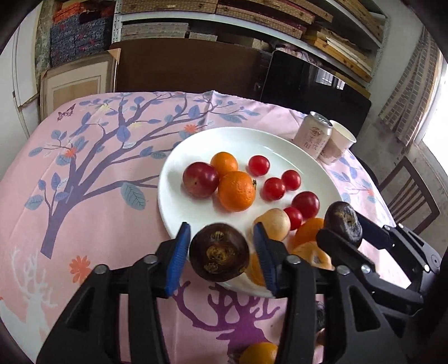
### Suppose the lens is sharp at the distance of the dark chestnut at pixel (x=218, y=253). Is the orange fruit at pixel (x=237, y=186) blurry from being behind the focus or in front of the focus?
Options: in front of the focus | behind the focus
behind the focus

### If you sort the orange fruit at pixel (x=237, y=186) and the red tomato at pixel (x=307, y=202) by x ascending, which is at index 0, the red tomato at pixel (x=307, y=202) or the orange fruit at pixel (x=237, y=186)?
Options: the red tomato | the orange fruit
the orange fruit

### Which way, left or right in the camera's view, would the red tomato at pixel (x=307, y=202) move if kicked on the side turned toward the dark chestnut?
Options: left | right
right

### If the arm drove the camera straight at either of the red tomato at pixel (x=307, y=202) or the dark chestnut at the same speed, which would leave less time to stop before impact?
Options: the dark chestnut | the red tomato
the dark chestnut

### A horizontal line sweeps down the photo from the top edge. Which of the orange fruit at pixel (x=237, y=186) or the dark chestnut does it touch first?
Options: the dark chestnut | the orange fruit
the orange fruit

